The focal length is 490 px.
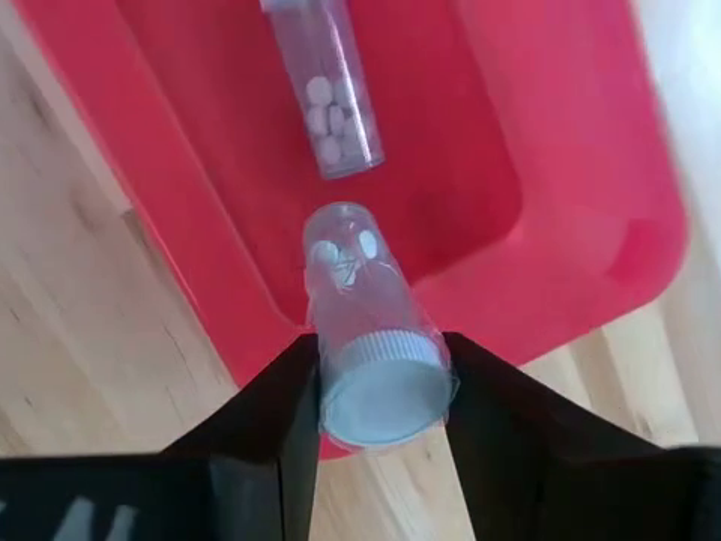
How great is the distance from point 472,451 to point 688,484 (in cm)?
4.6

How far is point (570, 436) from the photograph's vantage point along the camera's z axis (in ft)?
0.206

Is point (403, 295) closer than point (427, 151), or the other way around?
point (403, 295)

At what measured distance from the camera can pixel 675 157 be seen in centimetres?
20.0

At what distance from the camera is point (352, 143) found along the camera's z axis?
0.172 meters

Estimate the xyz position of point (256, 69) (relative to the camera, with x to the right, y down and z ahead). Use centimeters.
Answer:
(-3.6, -6.9, 16.5)

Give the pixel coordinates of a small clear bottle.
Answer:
[361,307]

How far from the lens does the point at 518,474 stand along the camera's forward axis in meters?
0.067

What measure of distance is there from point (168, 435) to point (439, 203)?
0.456ft

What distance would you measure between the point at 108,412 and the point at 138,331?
0.116 feet

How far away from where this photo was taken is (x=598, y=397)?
220 mm

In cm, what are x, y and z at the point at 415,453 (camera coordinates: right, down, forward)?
(2.3, 7.8, 21.0)

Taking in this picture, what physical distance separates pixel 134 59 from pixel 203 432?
14.2cm

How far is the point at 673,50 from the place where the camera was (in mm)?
190

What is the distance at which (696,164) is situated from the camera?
20.3 centimetres

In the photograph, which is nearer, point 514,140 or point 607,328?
point 514,140

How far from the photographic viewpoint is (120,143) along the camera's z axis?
0.162 metres

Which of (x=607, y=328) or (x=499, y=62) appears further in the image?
(x=607, y=328)
